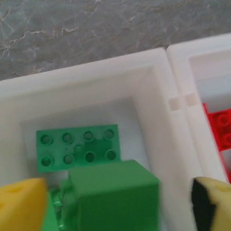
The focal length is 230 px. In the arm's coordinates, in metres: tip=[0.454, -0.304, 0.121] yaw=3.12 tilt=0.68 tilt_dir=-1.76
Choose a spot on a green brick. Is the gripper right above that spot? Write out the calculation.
Green brick: at (112, 195)
Where the gripper would land: (115, 189)
Gap right in the image ≈ -0.001 m
Gap up in the image ≈ -0.001 m
Image right, in the arm's axes = (cos(yaw), sin(yaw)) = (cos(3.12), sin(3.12)) = (-1.000, 0.022)
Image up, in the arm's axes = (-sin(yaw), cos(yaw)) = (-0.022, -1.000)
Move = gap right × image right + gap up × image up = -0.001 × (-1.000, 0.022) + (-0.001) × (-0.022, -1.000) = (0.001, 0.001) m
Goal = tip + move = (0.454, -0.304) + (0.001, 0.001) = (0.455, -0.303) m
Distance to move = √(0.001² + 0.001²) = 0.001 m
Lined up (within 0.02 m)? 0.001 < 0.02, so yes
